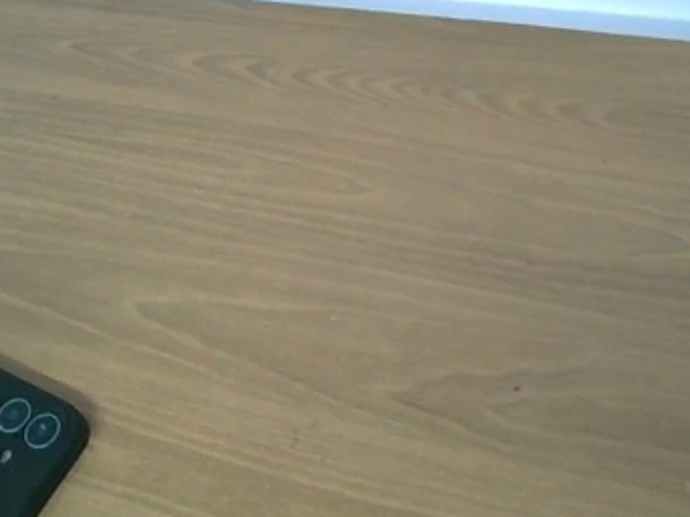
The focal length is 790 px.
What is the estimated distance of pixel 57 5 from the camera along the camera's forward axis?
54.4 cm

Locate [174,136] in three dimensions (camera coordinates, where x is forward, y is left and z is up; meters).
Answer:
(0.447, 0.095, 0.068)

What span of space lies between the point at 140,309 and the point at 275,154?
0.110m

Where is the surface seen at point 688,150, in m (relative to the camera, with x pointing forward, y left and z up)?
(0.377, -0.166, 0.052)

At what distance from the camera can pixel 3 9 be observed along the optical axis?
55.5 centimetres

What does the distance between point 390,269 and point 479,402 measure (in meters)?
0.079

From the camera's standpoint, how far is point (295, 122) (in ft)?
1.431

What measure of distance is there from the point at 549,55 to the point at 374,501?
26.2 centimetres

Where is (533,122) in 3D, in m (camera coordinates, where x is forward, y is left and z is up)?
(0.406, -0.097, 0.070)

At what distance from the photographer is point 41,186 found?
0.443 metres

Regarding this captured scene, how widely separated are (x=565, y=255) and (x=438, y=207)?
66mm

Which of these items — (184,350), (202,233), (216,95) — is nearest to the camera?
(184,350)

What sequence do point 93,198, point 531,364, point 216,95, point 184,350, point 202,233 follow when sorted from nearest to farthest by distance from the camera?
point 531,364
point 184,350
point 202,233
point 93,198
point 216,95

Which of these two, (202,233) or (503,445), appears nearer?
(503,445)

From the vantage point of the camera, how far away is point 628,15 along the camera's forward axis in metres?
0.458

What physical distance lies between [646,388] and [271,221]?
0.633 ft

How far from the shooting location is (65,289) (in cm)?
39.6

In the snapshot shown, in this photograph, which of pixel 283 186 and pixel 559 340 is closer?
pixel 559 340

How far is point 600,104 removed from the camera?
40.4 centimetres

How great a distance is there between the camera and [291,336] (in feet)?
1.166

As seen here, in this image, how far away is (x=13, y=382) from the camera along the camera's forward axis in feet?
1.164

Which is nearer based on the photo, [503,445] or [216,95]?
[503,445]

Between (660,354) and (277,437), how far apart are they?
16.1cm
